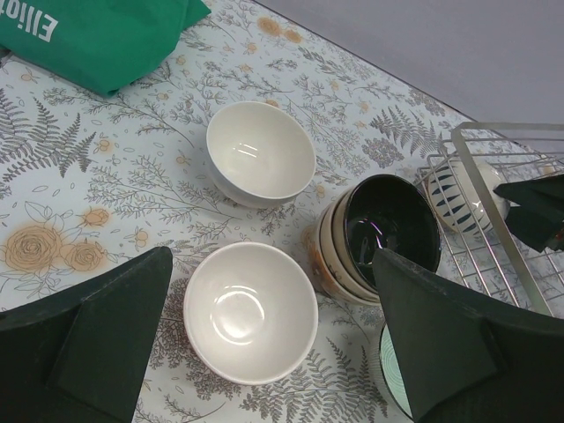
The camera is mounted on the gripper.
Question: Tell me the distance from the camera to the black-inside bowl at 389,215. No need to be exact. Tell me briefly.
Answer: Maybe 35 cm.

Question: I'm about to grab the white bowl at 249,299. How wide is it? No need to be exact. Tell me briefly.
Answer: 12 cm

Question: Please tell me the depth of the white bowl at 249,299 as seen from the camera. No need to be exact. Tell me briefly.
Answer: Approximately 33 cm.

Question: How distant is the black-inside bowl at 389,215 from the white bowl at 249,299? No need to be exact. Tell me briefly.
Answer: It's about 16 cm.

